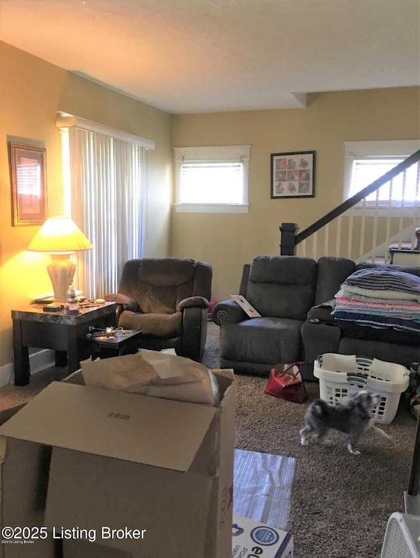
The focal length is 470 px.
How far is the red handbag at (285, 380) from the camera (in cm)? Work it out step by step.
Edges: (264, 390), (306, 390)
Actual size ≈ 29.7 cm
Size in pixels = 306 − 264 = 42 px
Distance from the camera = focal length × actual size ÷ size in pixels = 470 × 29.7 ÷ 42 = 332.4 cm
